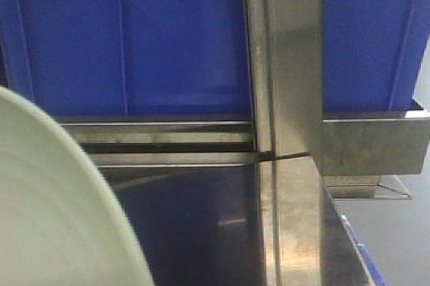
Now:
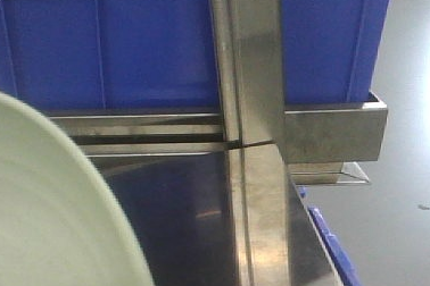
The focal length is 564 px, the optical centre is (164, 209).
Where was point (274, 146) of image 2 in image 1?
[310, 159]
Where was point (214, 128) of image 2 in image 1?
[243, 137]
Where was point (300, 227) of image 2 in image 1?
[344, 254]
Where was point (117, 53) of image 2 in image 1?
[141, 56]
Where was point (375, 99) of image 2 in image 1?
[420, 107]
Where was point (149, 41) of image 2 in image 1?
[175, 43]
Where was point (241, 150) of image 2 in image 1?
[274, 162]
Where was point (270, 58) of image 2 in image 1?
[308, 63]
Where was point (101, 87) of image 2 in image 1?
[123, 92]
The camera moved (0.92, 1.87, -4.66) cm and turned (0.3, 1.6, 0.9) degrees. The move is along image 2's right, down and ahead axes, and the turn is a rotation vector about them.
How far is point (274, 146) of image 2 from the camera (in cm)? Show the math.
Match in image 1: (310, 159)
Lens distortion: small
With the camera's turn undone = (310, 159) rotated by (-0.3, -1.6, -0.9) degrees = (292, 160)
Disparity in x = 292 − 274 = 18 px
Pixels from centre = 292 − 164 = 128 px
Depth = (focal length × move right − pixels from centre × move ahead) / disparity = (564 × 0.92 − 128 × (-4.66)) / 18 = (518.88 − (-596.48)) / 18 = 1115.36 / 18 = 62.0 cm
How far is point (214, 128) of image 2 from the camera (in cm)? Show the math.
Match in image 1: (243, 137)
Lens distortion: small
With the camera's turn undone = (243, 137) rotated by (-0.3, -1.6, -0.9) degrees = (226, 139)
Disparity in x = 226 − 214 = 12 px
Pixels from centre = 226 − 164 = 62 px
Depth = (focal length × move right − pixels from centre × move ahead) / disparity = (564 × 0.92 − 62 × (-4.66)) / 12 = (518.88 − (-288.92)) / 12 = 807.8 / 12 = 67.3 cm
